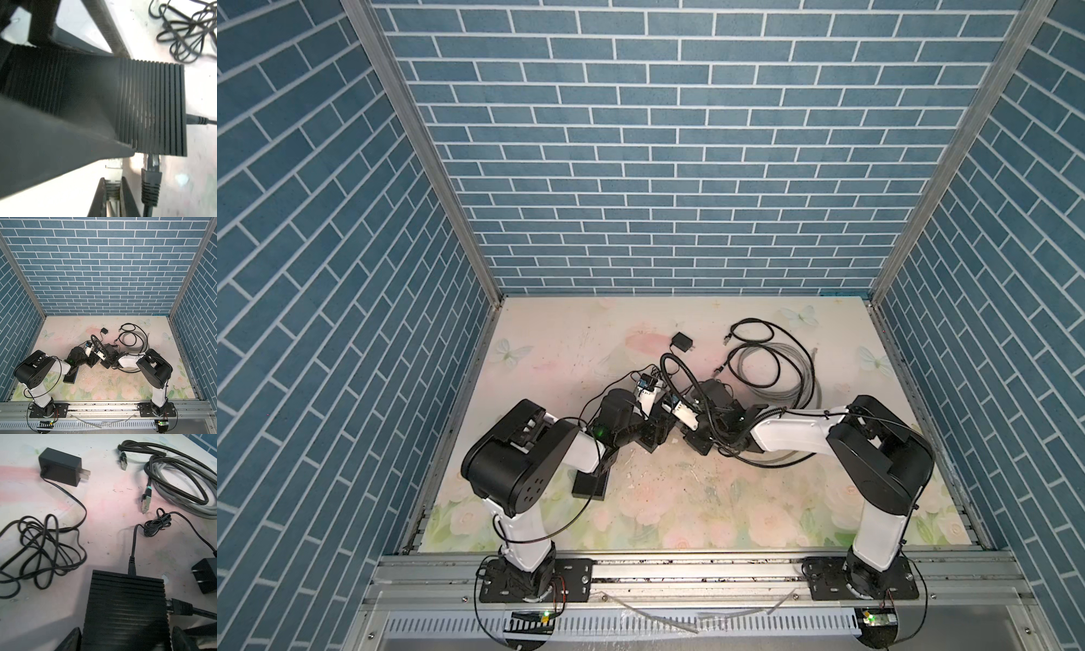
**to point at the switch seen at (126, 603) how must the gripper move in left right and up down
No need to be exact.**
Right: 1 mm, up: 13 mm.

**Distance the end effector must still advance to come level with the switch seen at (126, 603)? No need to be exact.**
14 mm.

